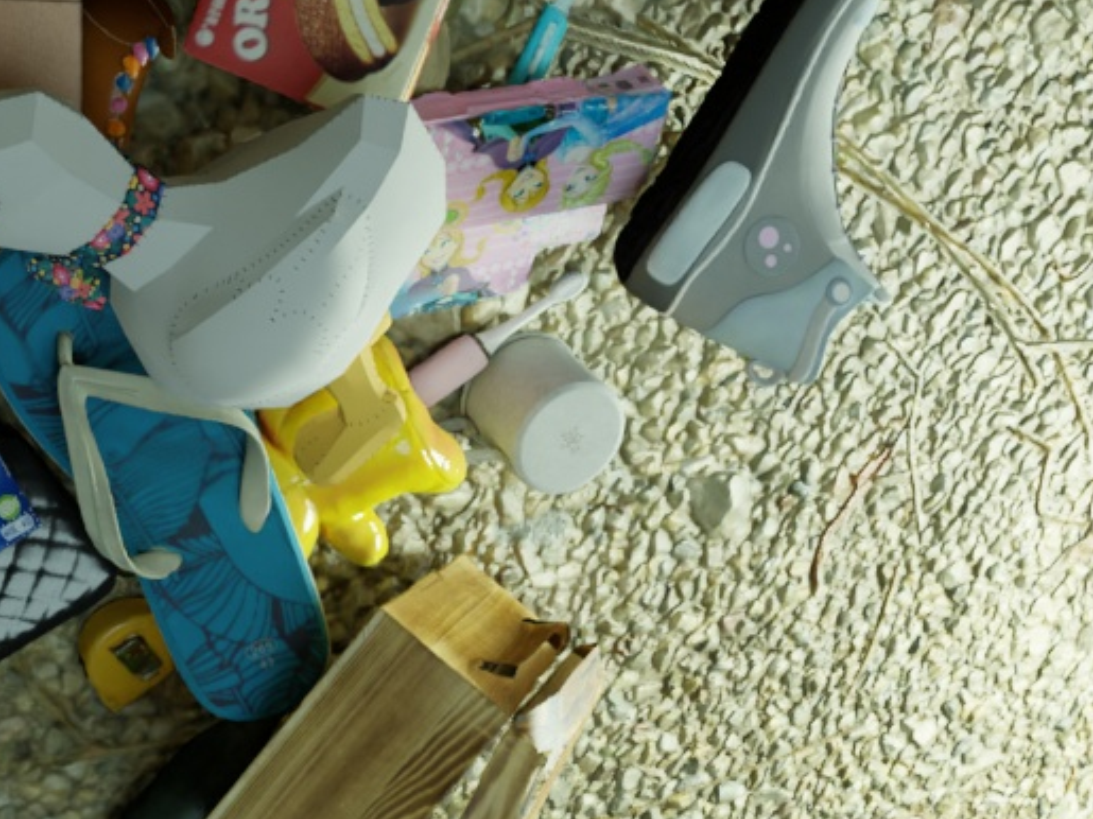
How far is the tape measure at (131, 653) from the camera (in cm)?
119.1
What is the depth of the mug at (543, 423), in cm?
121.4
